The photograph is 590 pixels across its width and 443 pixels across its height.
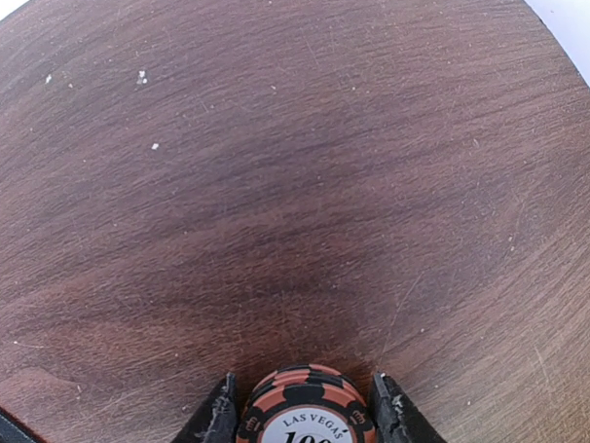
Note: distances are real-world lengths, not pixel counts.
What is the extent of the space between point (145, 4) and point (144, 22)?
0.051ft

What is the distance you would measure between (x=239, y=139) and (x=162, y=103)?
0.038 metres

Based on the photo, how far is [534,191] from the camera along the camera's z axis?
0.111 meters

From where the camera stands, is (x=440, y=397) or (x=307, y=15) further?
(x=307, y=15)

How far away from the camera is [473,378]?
0.097 metres

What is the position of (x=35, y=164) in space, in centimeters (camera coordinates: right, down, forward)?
(-11.5, -2.5, 11.4)

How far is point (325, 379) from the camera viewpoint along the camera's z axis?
0.082m

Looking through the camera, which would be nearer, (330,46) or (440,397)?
(440,397)

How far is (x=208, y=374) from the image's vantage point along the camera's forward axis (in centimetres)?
9.8

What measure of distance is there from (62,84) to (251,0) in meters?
0.099

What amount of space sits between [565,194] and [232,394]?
152 millimetres

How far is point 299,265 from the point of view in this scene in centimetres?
10.5

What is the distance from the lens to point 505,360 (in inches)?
3.84

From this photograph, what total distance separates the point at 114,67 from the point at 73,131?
0.113ft

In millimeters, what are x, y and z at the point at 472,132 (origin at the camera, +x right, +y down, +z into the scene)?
(71, -35, 116)

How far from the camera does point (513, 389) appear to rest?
9.5 cm

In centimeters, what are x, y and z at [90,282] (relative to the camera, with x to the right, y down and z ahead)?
(-7.5, 2.3, 10.4)

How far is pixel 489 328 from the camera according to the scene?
100 mm

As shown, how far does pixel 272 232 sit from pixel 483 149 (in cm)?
8.8

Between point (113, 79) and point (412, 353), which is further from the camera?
point (113, 79)

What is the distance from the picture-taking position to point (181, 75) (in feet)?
0.397
